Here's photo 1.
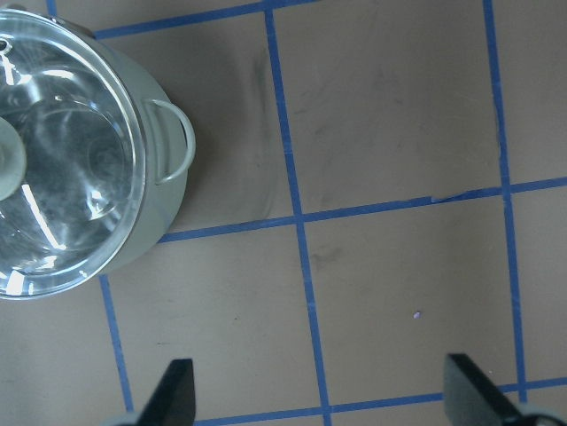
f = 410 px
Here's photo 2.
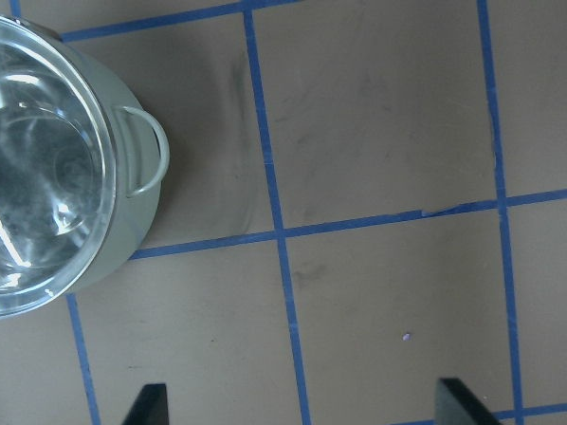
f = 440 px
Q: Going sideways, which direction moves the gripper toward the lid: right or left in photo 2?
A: left
